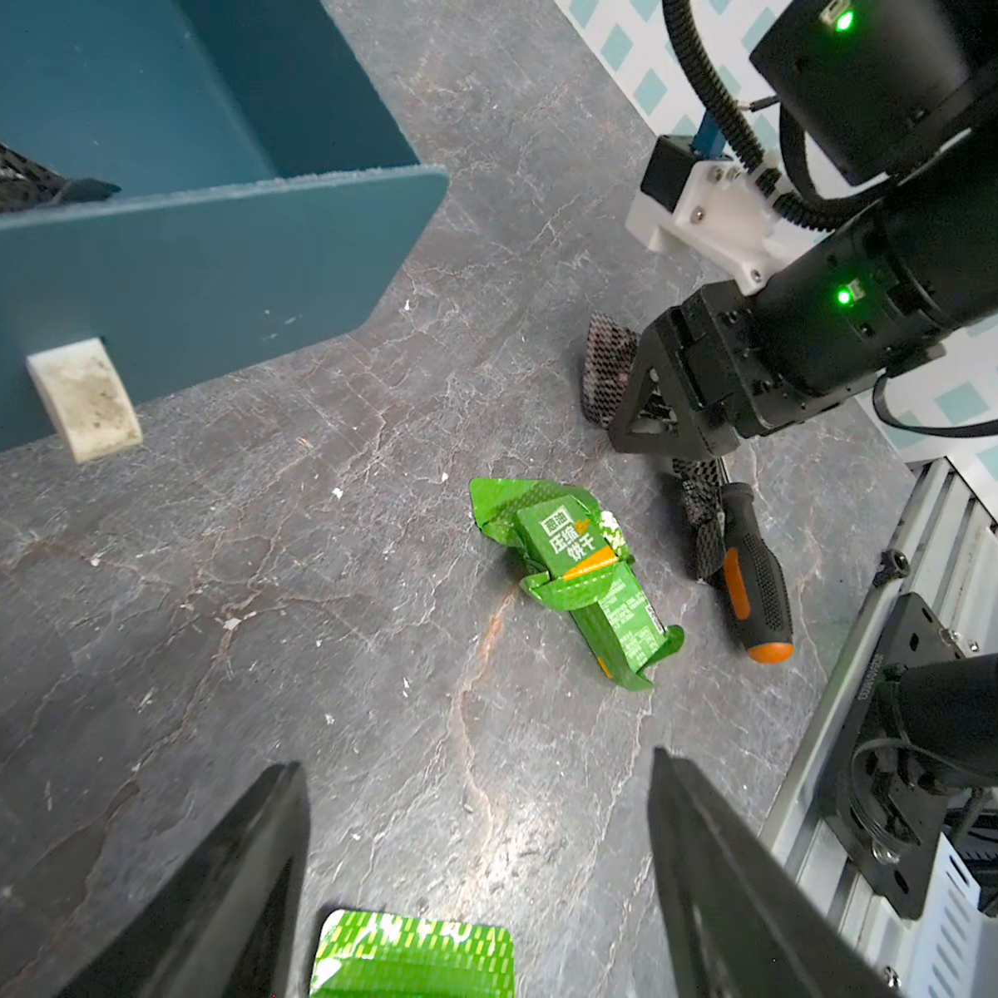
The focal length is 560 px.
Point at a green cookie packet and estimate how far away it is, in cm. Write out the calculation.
Pixel: (548, 521)
Edge pixels: (497, 479), (667, 655)
Size in the image = √((667 - 497)² + (655 - 479)²) = 245 px
True size ≈ 11.2 cm
Depth = focal length × true size / size in the image = 560 × 11.2 / 245 = 25.6 cm
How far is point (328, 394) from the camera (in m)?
0.255
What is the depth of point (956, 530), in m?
0.476
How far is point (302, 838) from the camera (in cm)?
9.7
